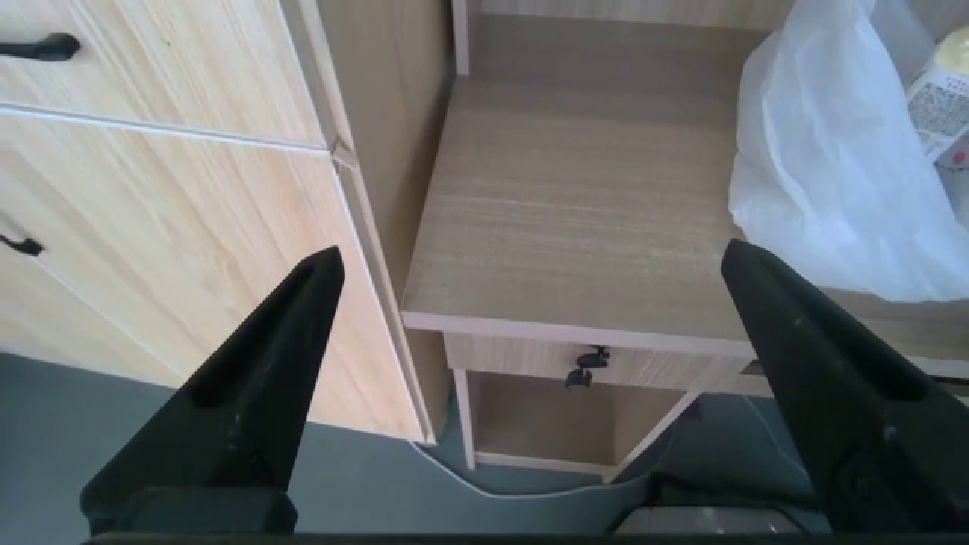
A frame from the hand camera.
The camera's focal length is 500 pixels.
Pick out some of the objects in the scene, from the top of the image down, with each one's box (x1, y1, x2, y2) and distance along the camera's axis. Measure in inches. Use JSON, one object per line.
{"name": "white plastic bag", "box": [730, 0, 969, 301], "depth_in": 15.5}
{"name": "light wooden cabinet", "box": [0, 0, 450, 442], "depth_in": 16.0}
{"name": "light wooden cabinet", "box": [403, 0, 969, 481], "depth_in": 18.2}

